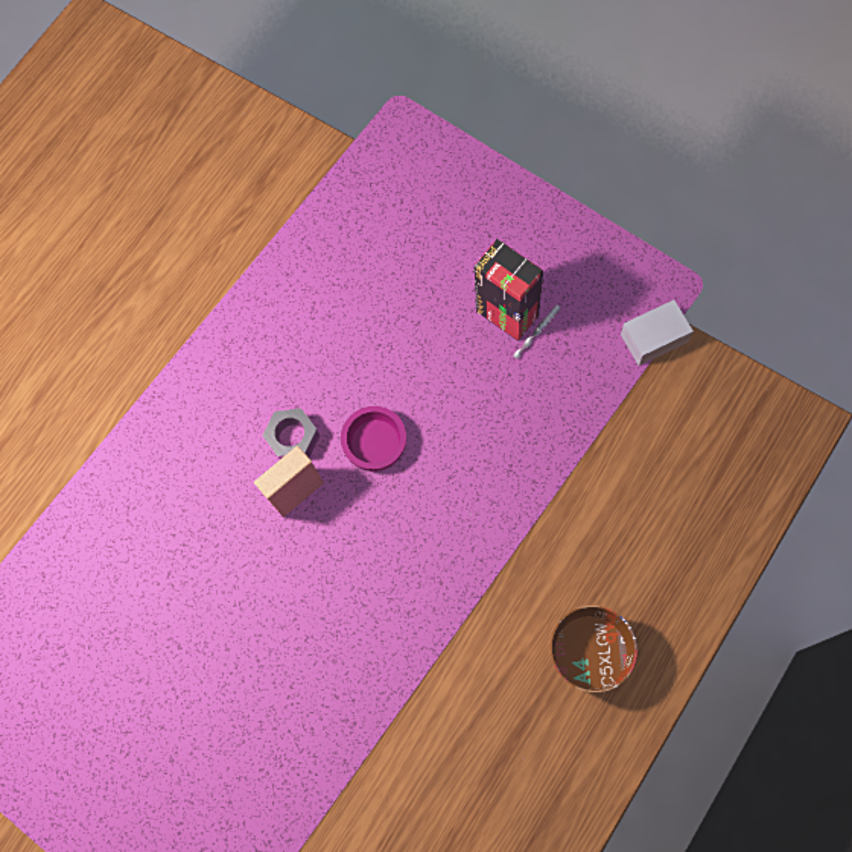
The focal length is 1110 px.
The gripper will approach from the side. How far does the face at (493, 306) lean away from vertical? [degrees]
About 0 degrees
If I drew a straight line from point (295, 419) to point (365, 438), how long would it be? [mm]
About 60 millimeters
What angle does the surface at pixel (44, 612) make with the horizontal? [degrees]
About 0 degrees
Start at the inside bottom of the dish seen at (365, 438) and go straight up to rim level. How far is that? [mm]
About 16 millimeters
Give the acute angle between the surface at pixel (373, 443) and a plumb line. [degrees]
About 90 degrees
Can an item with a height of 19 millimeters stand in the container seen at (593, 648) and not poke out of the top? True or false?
True
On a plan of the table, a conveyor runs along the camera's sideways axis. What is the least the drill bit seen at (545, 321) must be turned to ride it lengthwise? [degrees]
About 50 degrees
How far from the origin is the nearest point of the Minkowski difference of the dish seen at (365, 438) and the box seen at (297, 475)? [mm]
About 26 millimeters
